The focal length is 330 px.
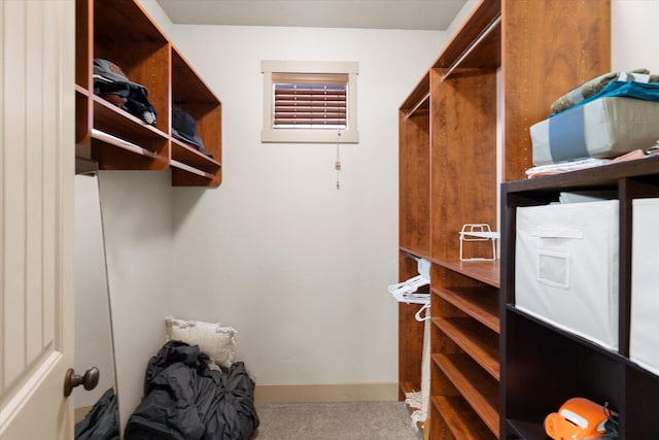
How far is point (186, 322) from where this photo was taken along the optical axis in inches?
94.1

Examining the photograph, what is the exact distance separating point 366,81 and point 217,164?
1263 millimetres

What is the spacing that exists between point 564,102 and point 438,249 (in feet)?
3.15

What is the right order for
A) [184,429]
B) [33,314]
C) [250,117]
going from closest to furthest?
[33,314]
[184,429]
[250,117]

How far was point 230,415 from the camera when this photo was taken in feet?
6.24

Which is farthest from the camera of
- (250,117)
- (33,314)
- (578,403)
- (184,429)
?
(250,117)

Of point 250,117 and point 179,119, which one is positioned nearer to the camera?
point 179,119

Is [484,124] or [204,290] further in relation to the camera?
[204,290]

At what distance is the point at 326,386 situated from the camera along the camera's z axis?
2518mm

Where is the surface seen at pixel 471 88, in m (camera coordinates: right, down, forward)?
(0.75, -0.70, 1.75)

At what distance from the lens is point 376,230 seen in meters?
2.54

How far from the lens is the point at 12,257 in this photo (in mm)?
547

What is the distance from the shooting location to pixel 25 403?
59cm

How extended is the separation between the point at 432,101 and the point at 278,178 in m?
1.24

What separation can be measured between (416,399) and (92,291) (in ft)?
6.97

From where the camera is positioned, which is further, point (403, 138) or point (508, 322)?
point (403, 138)

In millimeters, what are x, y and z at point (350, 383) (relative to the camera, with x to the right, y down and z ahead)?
(161, 1249, 2529)

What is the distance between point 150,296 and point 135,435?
79 cm

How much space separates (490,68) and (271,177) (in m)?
1.57

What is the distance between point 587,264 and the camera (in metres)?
0.72

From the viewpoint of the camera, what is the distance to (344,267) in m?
2.54

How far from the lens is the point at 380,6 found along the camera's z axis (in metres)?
2.24

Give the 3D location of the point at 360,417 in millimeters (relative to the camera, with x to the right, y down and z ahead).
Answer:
(219, 1378, 2311)
